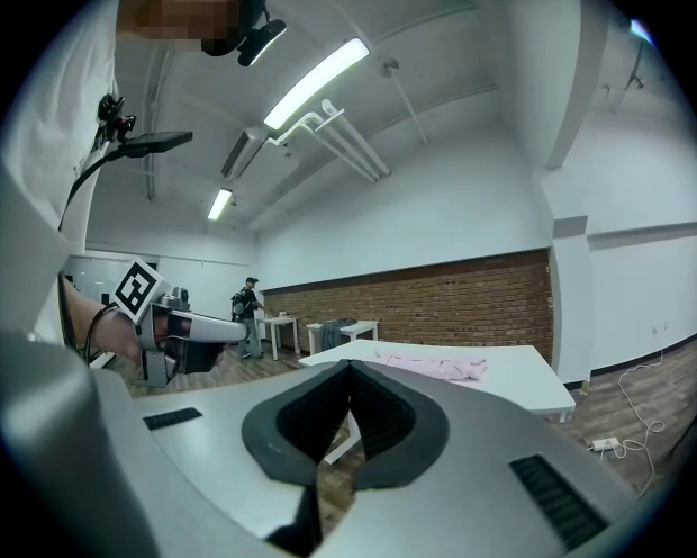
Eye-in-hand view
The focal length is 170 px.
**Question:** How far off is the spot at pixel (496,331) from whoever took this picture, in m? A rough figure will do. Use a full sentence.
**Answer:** From the viewpoint of this photo, the spot at pixel (496,331) is 1.4 m away.

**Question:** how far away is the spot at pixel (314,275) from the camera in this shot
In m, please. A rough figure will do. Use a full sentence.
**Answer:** The scene depth at the spot at pixel (314,275) is 3.0 m.

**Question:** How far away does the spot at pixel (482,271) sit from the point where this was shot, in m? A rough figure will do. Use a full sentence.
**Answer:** The spot at pixel (482,271) has a depth from the camera of 1.6 m.

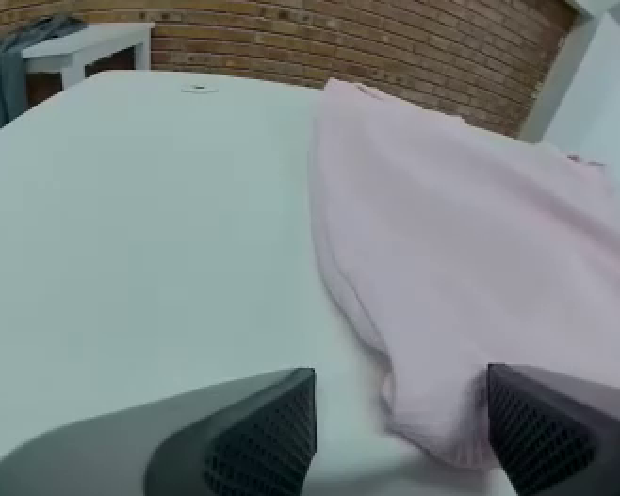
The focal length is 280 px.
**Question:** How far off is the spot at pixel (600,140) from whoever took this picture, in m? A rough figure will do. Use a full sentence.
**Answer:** From the viewpoint of this photo, the spot at pixel (600,140) is 1.5 m away.

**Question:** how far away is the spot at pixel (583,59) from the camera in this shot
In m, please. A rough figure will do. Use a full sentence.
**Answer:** The scene depth at the spot at pixel (583,59) is 0.9 m.

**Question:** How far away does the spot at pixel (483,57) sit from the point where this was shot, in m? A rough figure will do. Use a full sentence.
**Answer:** The spot at pixel (483,57) has a depth from the camera of 1.1 m.

